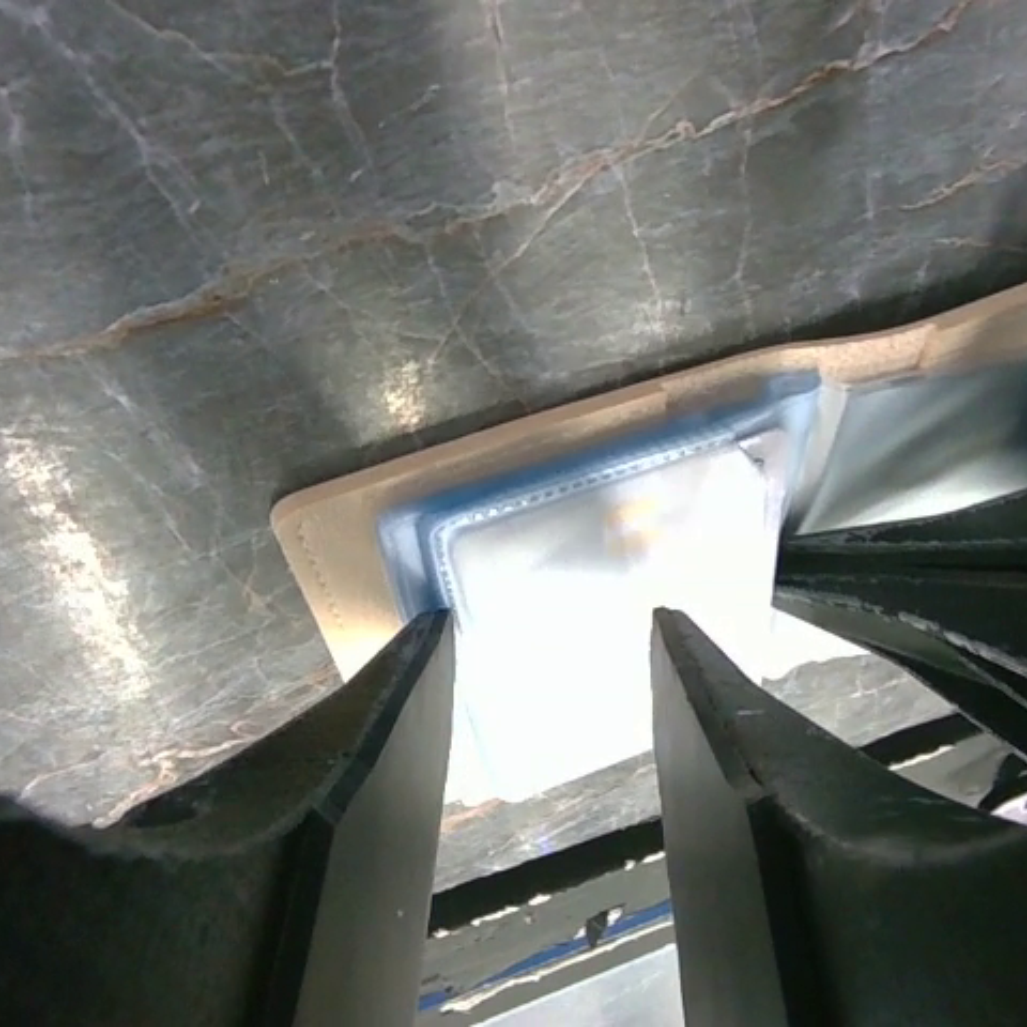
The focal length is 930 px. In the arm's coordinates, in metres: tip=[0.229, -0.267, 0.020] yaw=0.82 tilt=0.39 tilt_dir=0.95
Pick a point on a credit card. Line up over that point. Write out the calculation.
Credit card: pixel (583, 578)
Going straight down, the gripper lands at: (539, 609)
Gap right in the picture ≈ 0.008 m
Gap up in the picture ≈ 0.005 m
Picture right, in the arm's axes = (cos(yaw), sin(yaw)) = (cos(0.82), sin(0.82)) = (0.682, 0.731)
Picture up, in the arm's axes = (-sin(yaw), cos(yaw)) = (-0.731, 0.682)
Move = gap right × picture right + gap up × picture up = 0.008 × (0.682, 0.731) + 0.005 × (-0.731, 0.682) = (0.002, 0.009) m
Goal = tip + move = (0.229, -0.267) + (0.002, 0.009) = (0.231, -0.258) m
Distance to move = √(0.002² + 0.009²) = 0.009 m
Lined up before moving (within 0.02 m)? 0.009 < 0.02, so yes
